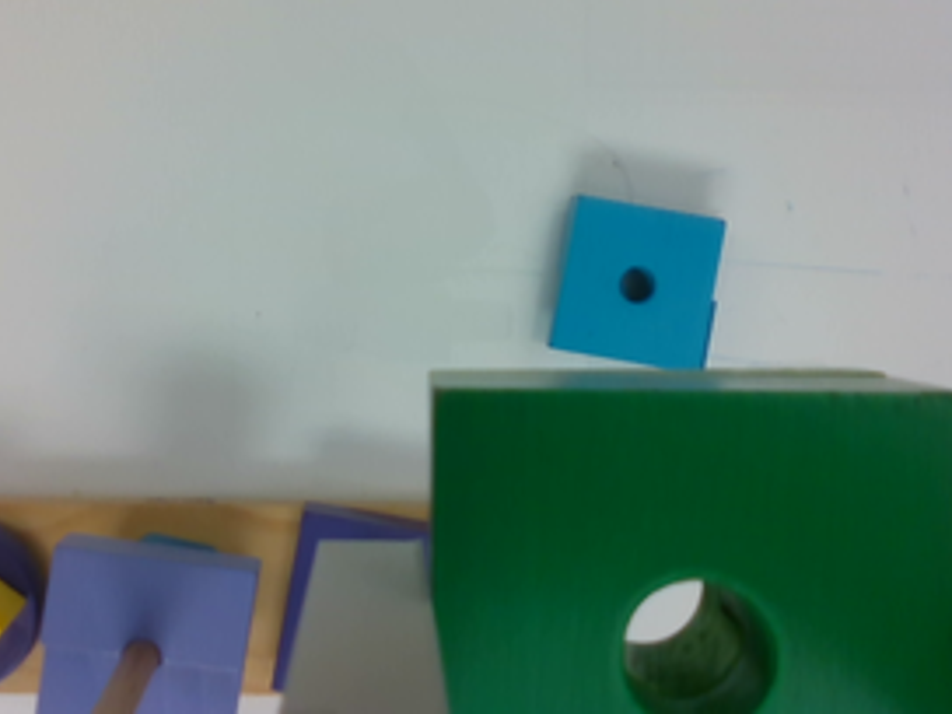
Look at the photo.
[request] To help a person at the camera spot the purple square block at pixel (327, 523), should I tell them it's right or left of the blue square block at pixel (642, 264)?
[reply] Left
[request] If the purple square block at pixel (327, 523) and the green block at pixel (796, 491) were towed in a line straight toward the camera, would the green block at pixel (796, 491) be in front?
[reply] Yes
[request] In image terms, which way, left or right, should the gripper shift to go from the green block at pixel (796, 491) over to the purple square block at pixel (327, 523)?
[reply] Left
[request] If fog creeps into the image from the top edge, which of the blue square block at pixel (642, 264) or the purple square block at pixel (327, 523) is swallowed first?
[reply] The blue square block
[request] Of the green block at pixel (796, 491) and the purple square block at pixel (327, 523), is the green block at pixel (796, 491) the one that isn't nearer the camera?
[reply] No
